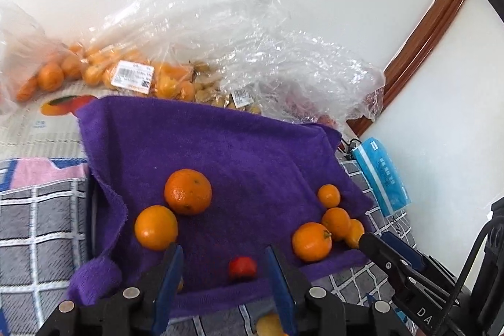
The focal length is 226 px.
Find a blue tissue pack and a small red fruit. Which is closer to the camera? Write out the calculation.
Blue tissue pack: pixel (380, 172), depth ~ 35.9 cm
Small red fruit: pixel (242, 267), depth ~ 17.5 cm
Depths: 17.5 < 35.9
Closer: small red fruit
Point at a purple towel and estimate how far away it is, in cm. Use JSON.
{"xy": [228, 157], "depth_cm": 26.6}
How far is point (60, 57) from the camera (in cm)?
21.3
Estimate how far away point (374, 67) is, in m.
0.211
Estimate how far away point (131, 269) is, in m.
0.156
